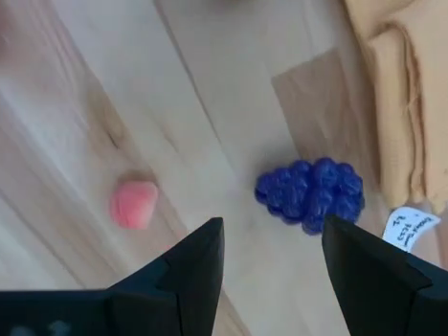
**If this scene were split into depth-ordered layers for compositing, would the layer for the small pink berry at column 134, row 203 sit above the layer for the small white tag at column 410, row 227?**
yes

**Which statement about distance from the camera is true: the small white tag at column 410, row 227 is nearer or the small pink berry at column 134, row 203 is nearer?**
the small pink berry is nearer

**If the small pink berry at column 134, row 203 and the small white tag at column 410, row 227 were packed into a tray keeping their left-to-right order from the photo, which end would the small white tag at column 410, row 227 go in, left or right?**
right

